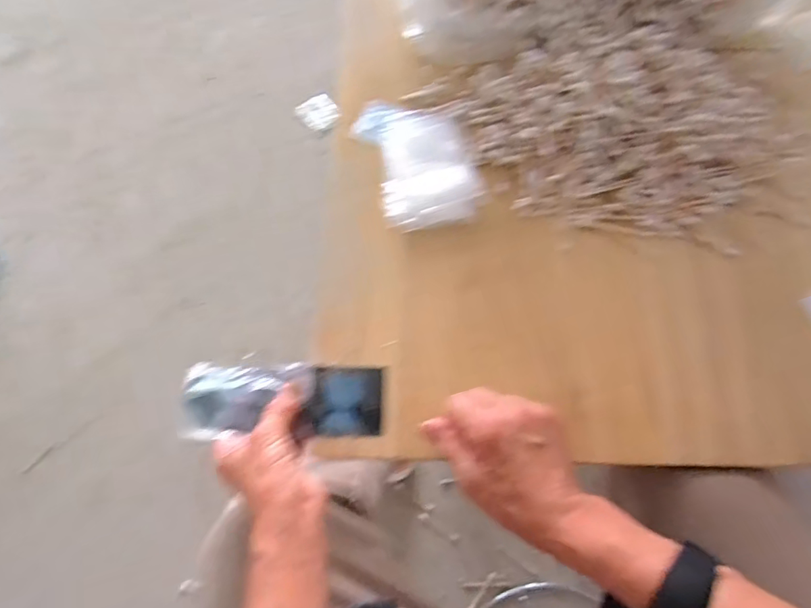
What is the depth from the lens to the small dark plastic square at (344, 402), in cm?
43.5
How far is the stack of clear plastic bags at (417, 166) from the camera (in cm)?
50.6
